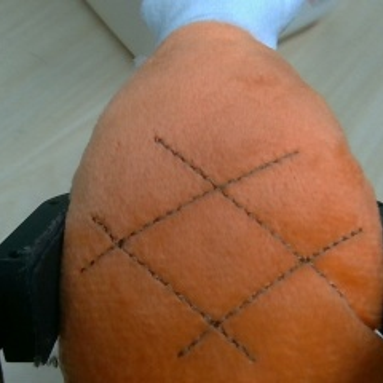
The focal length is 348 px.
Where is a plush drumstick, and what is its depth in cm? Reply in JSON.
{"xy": [224, 232], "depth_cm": 6.2}
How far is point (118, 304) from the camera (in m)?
0.06
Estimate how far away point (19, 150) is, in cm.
21.2
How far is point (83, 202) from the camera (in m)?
0.07
